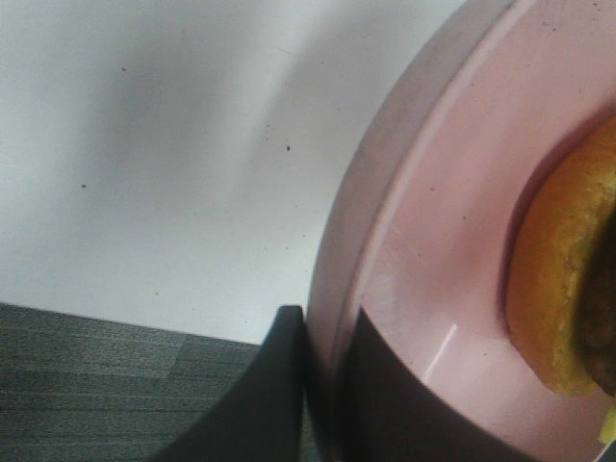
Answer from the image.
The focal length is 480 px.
Would you say point (353,423) lies more than 3 cm from where the camera is?
yes
Estimate the camera's range to point (76,102). (Unit: cm)
15.7 cm
Compare the depth of the burger at (568,280) and point (193,154); which is closer to the camera?
the burger at (568,280)
Camera-to-point (300,337) range (cm)?
10.0 cm
Depth reading at point (422,444) (cm)?
6.5 cm
Depth of point (130,181) from the viewer (cm)?
17.3 cm
